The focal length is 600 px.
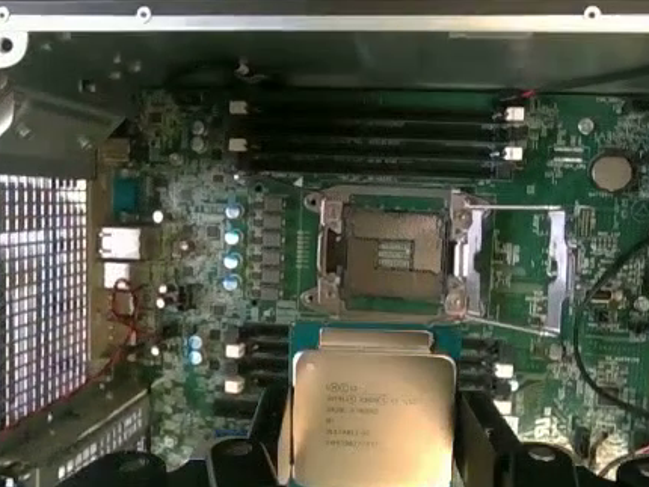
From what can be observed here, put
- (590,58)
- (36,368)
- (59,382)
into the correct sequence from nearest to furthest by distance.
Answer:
(590,58) < (36,368) < (59,382)

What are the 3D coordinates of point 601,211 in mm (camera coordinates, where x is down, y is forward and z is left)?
(-17, 317, -149)

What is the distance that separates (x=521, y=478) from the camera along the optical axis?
0.096m

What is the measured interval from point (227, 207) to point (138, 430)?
0.141 metres

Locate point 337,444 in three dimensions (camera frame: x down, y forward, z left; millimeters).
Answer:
(48, 143, -3)

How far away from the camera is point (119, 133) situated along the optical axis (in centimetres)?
33.7

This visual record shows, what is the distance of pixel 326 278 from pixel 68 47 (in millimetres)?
178

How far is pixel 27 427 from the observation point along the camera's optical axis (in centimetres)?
26.7

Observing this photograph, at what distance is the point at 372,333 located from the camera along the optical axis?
15.1 centimetres

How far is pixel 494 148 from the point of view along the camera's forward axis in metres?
0.319

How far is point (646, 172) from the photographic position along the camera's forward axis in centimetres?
31.2

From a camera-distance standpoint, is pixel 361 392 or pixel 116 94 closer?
pixel 361 392

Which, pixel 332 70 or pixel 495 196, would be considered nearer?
pixel 332 70

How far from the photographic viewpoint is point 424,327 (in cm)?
15.2

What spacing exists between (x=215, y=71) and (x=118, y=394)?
188 mm

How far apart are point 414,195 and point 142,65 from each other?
6.13 inches

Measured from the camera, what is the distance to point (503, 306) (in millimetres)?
328

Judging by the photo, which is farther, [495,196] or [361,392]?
[495,196]

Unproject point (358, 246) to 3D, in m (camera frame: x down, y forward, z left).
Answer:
(0.002, 0.334, -0.019)

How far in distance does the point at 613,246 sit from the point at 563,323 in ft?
0.162

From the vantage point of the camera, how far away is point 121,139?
32.9cm

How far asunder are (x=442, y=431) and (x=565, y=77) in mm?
210

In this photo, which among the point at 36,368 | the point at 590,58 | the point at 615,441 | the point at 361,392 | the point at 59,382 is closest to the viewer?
the point at 361,392
